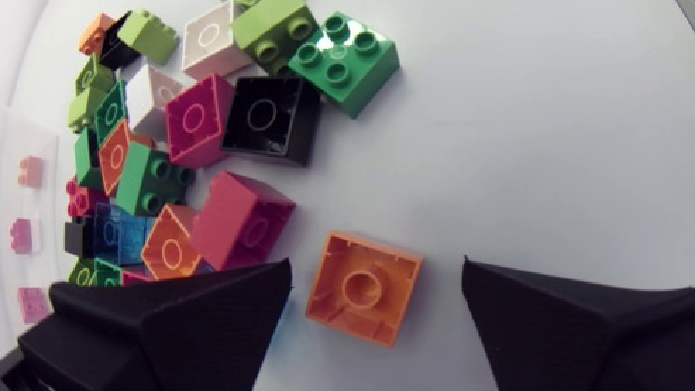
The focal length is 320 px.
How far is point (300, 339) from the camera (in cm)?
12.2
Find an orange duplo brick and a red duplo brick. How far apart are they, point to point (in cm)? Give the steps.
Orange duplo brick: pixel (365, 278), depth ≈ 10.4 cm
Red duplo brick: pixel (245, 211), depth ≈ 10.0 cm
Difference in the image plane ≈ 4.6 cm
Depth difference = 10.4 - 10.0 = 0.4 cm
Straight-line distance = √(difference in the image plane² + depth difference²) = √(4.6² + 0.4²) = 4.6 cm
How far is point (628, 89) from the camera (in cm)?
10.9
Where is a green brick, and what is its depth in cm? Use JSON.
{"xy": [271, 30], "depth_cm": 11.0}
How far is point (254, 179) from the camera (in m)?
0.122
